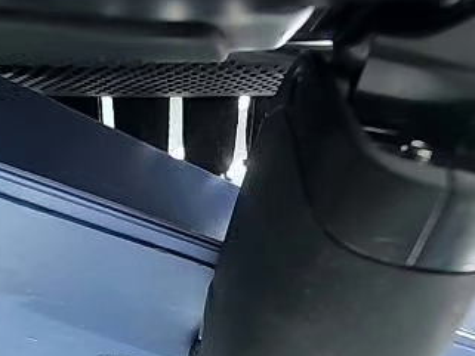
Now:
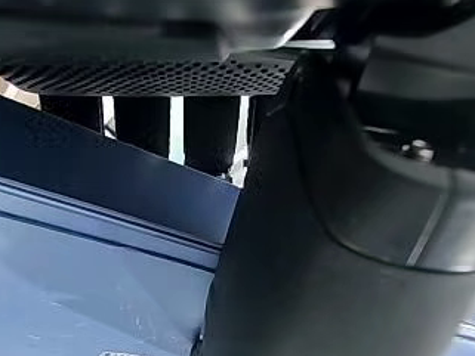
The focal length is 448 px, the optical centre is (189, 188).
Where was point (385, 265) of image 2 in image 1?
on the gripper
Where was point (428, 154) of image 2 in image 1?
on the gripper
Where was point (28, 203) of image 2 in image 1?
moved
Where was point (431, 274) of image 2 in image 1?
on the gripper
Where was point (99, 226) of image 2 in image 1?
moved
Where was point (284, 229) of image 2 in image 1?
on the gripper
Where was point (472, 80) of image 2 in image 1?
on the gripper
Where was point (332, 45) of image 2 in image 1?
on the gripper
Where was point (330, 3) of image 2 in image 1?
on the gripper
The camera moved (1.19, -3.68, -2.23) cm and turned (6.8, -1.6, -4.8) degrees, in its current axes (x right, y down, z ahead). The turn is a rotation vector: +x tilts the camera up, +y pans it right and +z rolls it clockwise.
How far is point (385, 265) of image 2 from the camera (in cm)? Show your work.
In image 1: it moves with the camera, so can't triangulate
Estimated depth ≈ 6.3 cm
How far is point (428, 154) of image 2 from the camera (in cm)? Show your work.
In image 1: it moves with the camera, so can't triangulate
Estimated depth ≈ 5.9 cm
